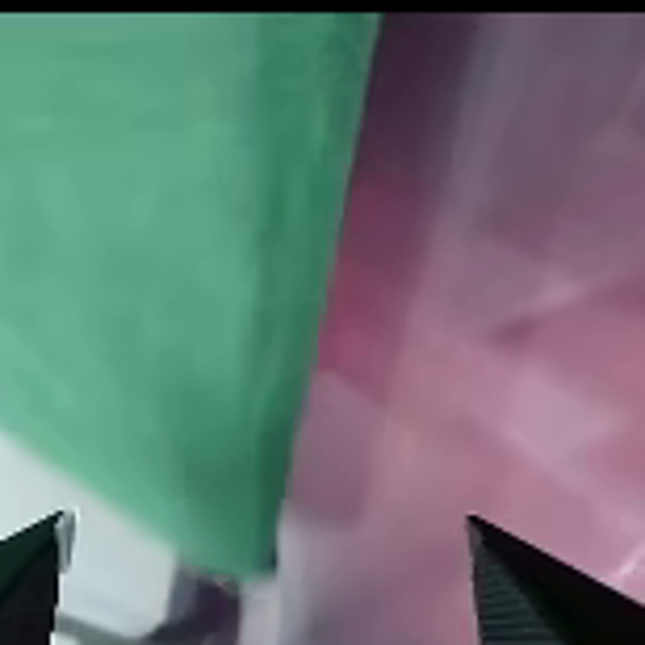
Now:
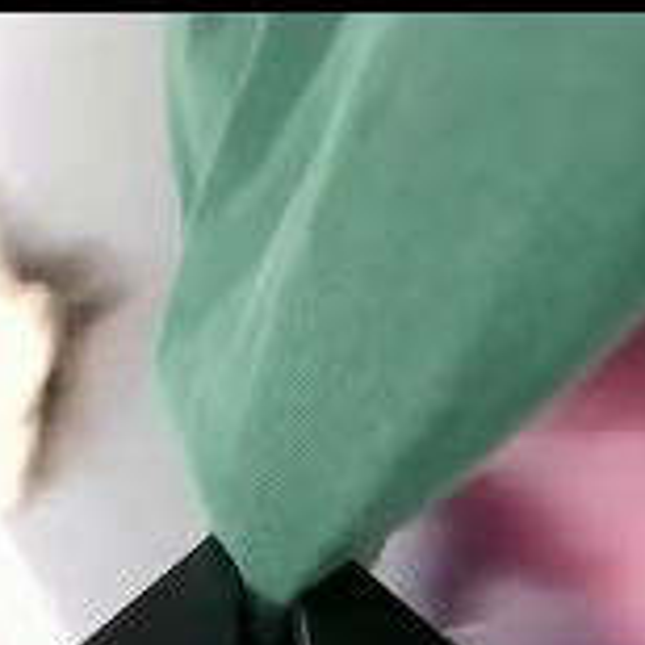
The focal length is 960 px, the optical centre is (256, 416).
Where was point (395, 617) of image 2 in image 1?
on the gripper
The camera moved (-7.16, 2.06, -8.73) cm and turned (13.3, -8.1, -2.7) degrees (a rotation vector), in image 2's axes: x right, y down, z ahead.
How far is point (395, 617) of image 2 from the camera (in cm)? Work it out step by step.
Same point in image 1: it moves with the camera, so can't triangulate
Estimated depth ≈ 15.0 cm
